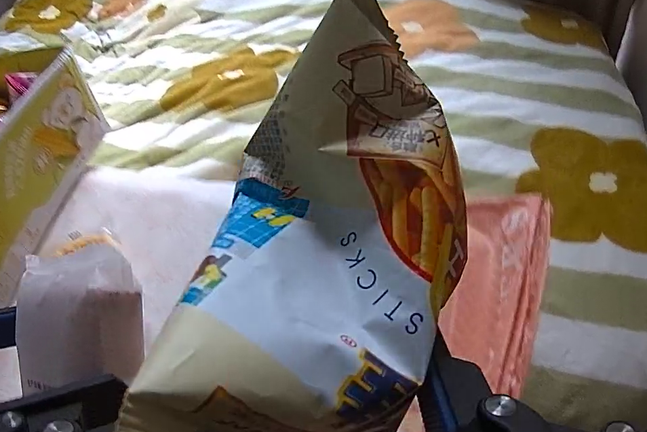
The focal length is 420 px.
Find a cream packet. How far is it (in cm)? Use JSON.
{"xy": [291, 356], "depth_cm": 7.1}
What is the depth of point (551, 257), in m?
0.48
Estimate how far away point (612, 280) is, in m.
0.44
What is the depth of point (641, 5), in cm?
79.5
